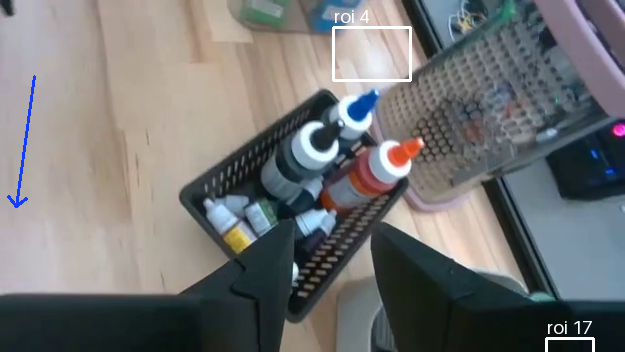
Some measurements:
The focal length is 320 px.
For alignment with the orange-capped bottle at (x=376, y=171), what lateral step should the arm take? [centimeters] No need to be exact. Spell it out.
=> right: four centimetres
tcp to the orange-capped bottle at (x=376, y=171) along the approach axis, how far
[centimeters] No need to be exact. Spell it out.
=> eleven centimetres
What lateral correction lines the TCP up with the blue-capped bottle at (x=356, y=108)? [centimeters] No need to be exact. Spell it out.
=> right: two centimetres
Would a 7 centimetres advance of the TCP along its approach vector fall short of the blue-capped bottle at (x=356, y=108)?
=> yes
